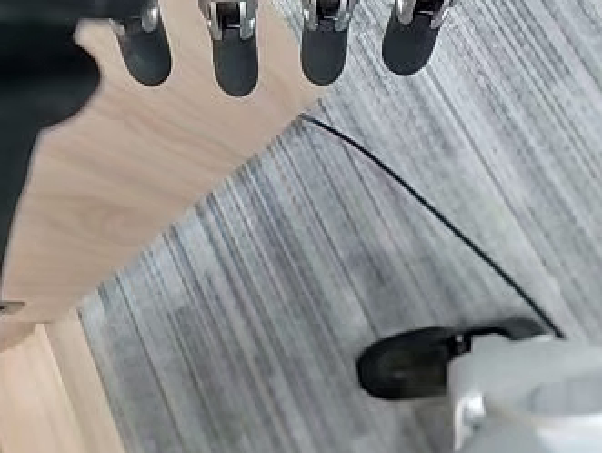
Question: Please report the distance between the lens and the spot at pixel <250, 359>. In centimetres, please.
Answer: about 64.1 cm

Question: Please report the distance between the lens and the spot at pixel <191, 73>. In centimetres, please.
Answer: about 42.3 cm

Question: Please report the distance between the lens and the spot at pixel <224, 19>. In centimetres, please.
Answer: about 14.8 cm

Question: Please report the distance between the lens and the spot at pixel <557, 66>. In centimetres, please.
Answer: about 61.1 cm

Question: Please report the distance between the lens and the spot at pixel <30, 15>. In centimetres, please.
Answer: about 5.0 cm

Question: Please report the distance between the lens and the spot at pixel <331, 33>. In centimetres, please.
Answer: about 16.9 cm

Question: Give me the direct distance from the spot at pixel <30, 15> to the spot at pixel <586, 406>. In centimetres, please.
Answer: about 28.3 cm

